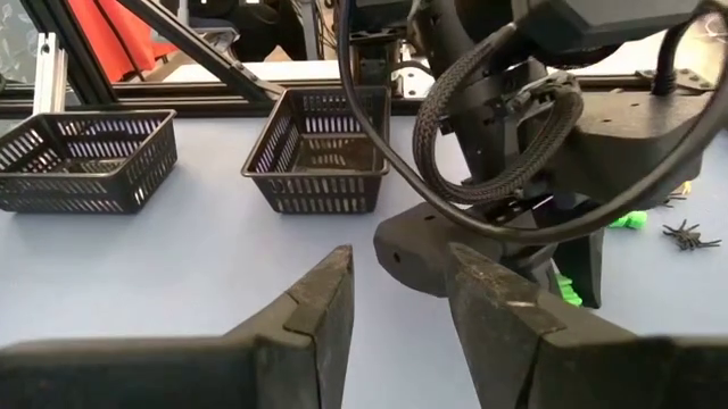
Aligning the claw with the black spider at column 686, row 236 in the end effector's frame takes 22.9cm to the right and 6.3cm down.
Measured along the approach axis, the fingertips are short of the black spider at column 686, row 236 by 15.1cm.
